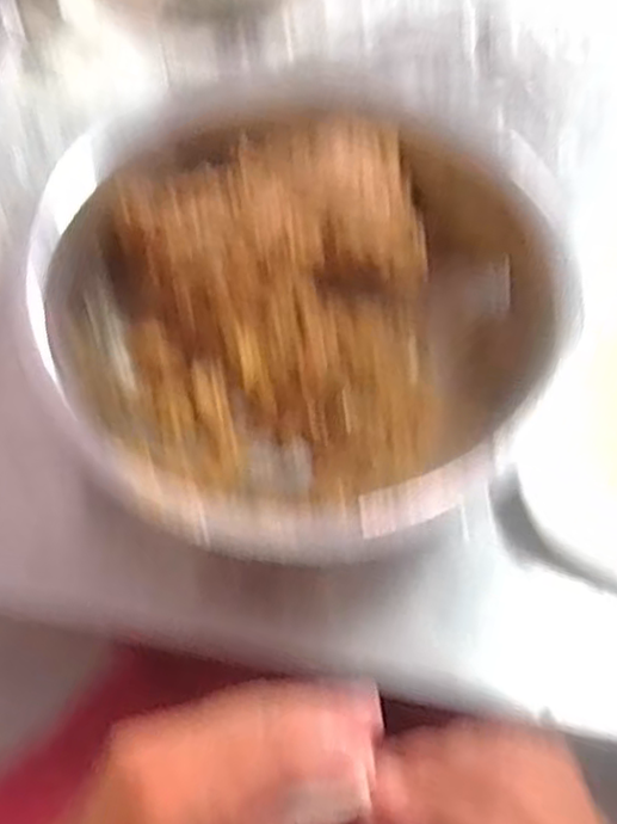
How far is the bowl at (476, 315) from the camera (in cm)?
44.1
